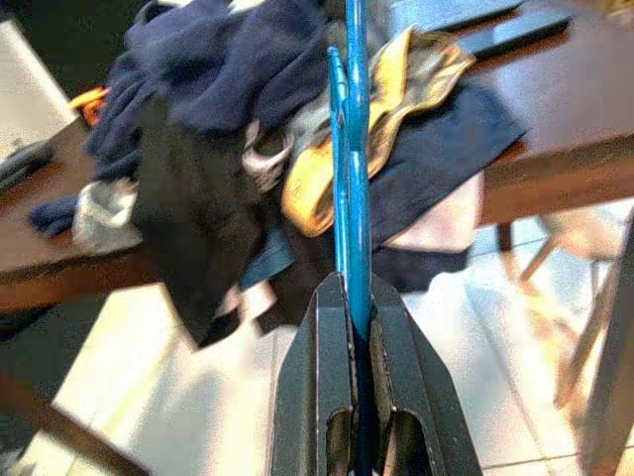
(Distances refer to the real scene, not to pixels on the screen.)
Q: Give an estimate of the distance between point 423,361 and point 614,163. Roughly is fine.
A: 32 cm
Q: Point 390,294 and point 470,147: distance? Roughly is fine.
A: 26 cm
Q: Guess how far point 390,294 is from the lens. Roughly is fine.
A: 9 cm
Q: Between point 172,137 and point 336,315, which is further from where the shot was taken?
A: Point 172,137
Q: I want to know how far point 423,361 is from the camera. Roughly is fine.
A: 8 cm
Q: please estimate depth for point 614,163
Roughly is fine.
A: 31 cm
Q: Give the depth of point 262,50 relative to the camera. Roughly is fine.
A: 31 cm
